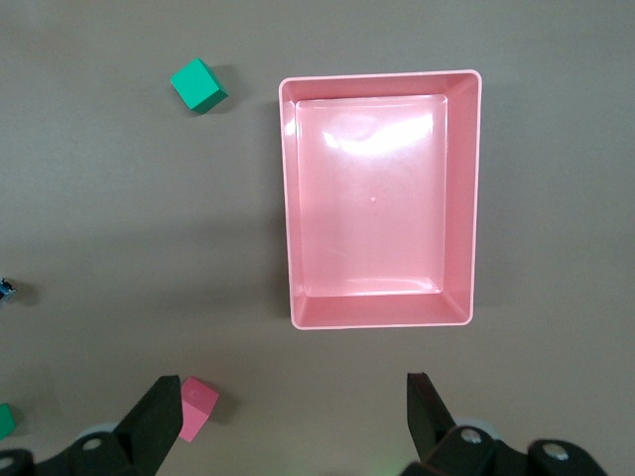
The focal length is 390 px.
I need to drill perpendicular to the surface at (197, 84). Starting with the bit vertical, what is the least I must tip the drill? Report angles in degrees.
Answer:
1
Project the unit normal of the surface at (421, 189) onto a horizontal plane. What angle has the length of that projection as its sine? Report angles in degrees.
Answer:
1
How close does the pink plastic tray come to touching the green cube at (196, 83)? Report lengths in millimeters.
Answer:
86
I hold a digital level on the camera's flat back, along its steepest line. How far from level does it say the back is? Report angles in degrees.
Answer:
12
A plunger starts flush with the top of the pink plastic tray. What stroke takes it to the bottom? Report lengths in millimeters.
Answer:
93
